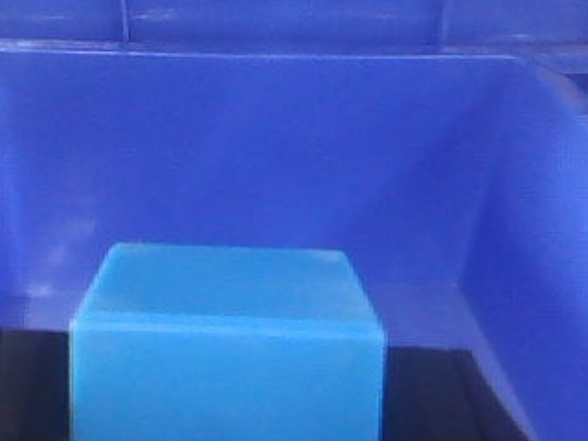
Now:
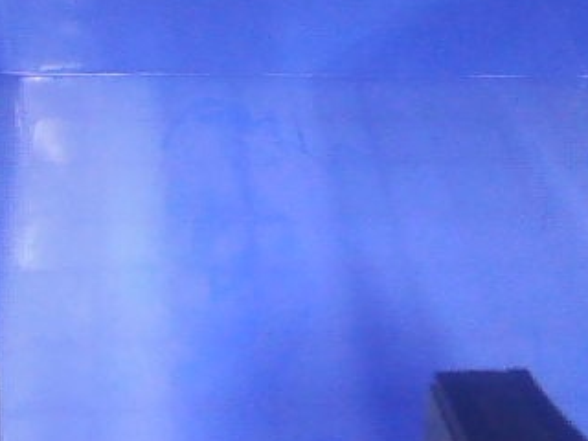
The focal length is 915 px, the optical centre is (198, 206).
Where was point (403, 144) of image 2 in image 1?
hidden
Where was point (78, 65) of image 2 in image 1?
[74, 286]
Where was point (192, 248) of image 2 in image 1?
hidden
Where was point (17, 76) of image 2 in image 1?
[28, 296]
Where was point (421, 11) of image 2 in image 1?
[325, 239]
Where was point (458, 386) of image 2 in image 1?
on the gripper
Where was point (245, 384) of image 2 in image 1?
out of view
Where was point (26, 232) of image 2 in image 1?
hidden
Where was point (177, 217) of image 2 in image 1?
hidden
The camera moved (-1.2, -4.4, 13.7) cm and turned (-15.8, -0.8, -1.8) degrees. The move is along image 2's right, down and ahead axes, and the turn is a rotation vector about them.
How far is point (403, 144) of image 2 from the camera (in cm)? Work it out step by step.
Same point in image 1: hidden, so can't triangulate
Estimated depth ≈ 41.8 cm
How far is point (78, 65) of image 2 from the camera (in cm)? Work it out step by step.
Same point in image 1: (74, 286)
Lens distortion: small
Corrected for the turn = (74, 286) rotated by (15.8, 0.8, 1.8) degrees = (87, 28)
Shift in y = 28 - 65 = -37 px
Pixels from centre = 28 - 206 = -178 px
Depth = (focal length · move down - pixels from centre · move ahead) / shift = (915 · (-4.4) - (-178) · 13.7) / (-37) = (-4026 - (-2438.6)) / (-37) = -1587.4 / (-37) = 42.9 cm
